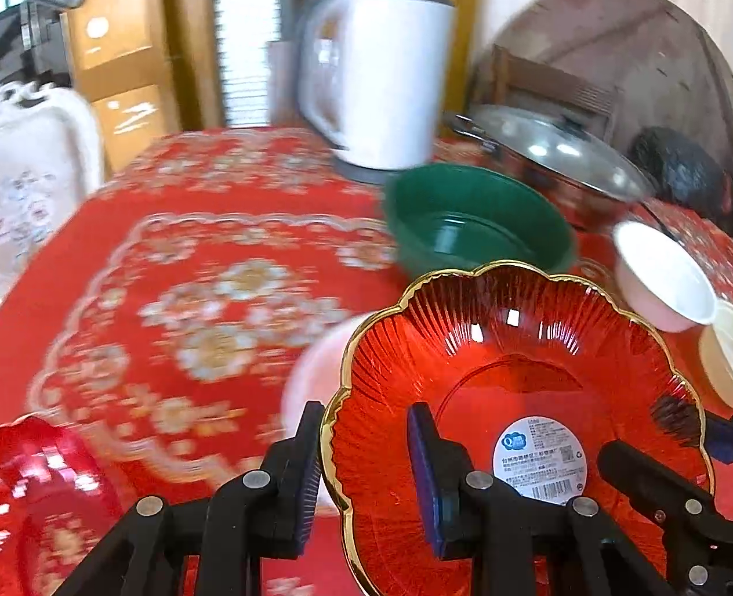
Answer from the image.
Input: Of the two, point (142, 424) and point (276, 546), which one is farther back?
Output: point (142, 424)
Input: Is point (516, 481) further back in the scene than point (530, 64)?
Output: no
Input: What's nearer the camera in this picture, point (486, 508) or point (100, 516)?
Output: point (486, 508)
Input: How far into the scene is point (62, 239), counting from the camera, in centimetres? No need to be exact. Digits only.
Output: 35
Input: how far is it point (142, 424) to point (62, 239)
In centimetres, please. No need to be exact. Digits only.
Output: 34
Input: Let me check the distance from point (100, 516) to point (516, 481). In centimetres, please. No need to be exact. Digits only.
Output: 25
